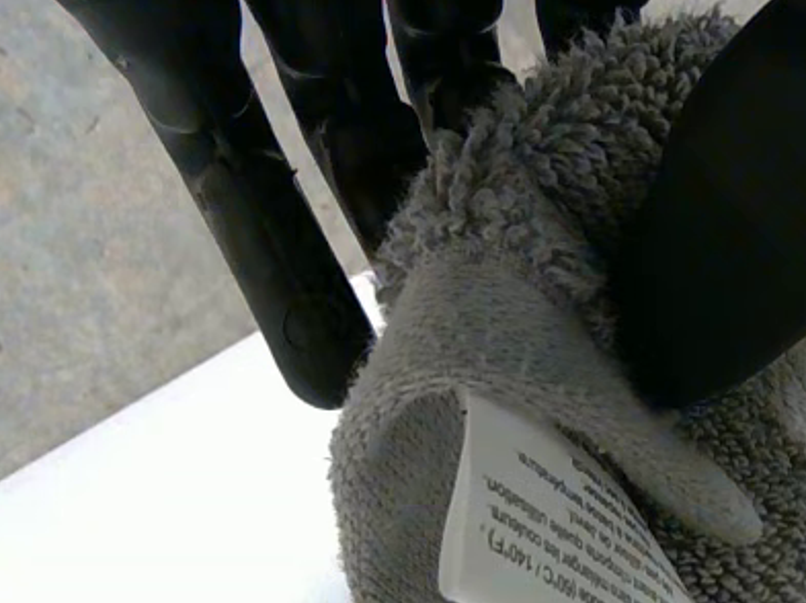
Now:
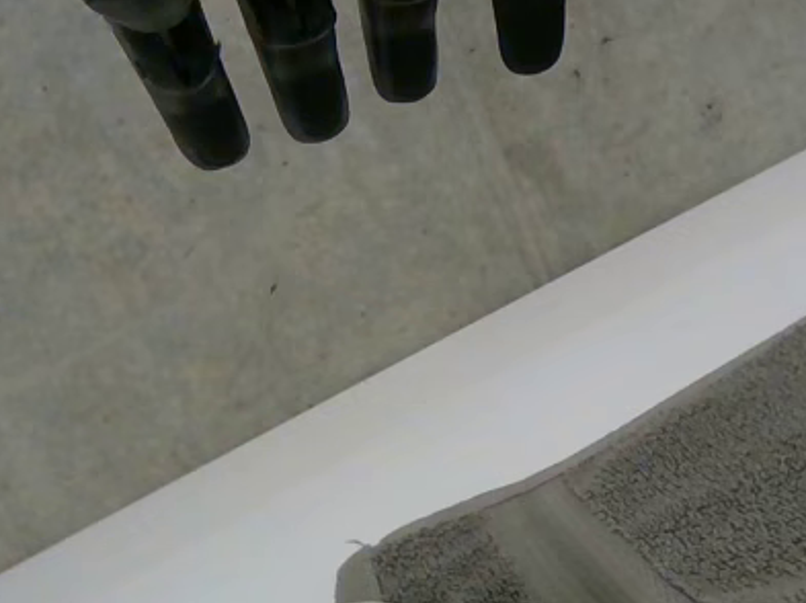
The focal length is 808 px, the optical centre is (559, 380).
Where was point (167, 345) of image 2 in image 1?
[73, 249]
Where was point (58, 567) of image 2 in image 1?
out of view
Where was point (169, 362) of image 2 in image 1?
[78, 270]
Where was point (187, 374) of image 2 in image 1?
[104, 286]
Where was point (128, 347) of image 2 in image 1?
[20, 252]
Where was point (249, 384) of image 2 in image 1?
[185, 297]
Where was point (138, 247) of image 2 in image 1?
[22, 117]
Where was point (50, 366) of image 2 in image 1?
out of view
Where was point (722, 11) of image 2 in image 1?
out of view
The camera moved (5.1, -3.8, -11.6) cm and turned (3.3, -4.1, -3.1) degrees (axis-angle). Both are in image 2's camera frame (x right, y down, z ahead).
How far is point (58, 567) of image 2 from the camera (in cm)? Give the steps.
In image 1: out of view, so can't triangulate
Depth ≈ 56.1 cm
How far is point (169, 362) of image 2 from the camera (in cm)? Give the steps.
In image 1: (78, 270)
Lens distortion: small
With the camera's turn undone = (78, 270) rotated by (-3.3, 4.1, 3.1) degrees = (161, 297)
Disparity in y = 297 − 362 = -65 px
Pixels from centre = 297 − 380 = -83 px
Depth = (focal length × move down − pixels from centre × move ahead) ÷ disparity = (808 × (-3.8) − (-83) × (-11.6)) ÷ (-65) = (-3070.4 − 962.8) ÷ (-65) = -4033.2 ÷ (-65) = 62.0 cm
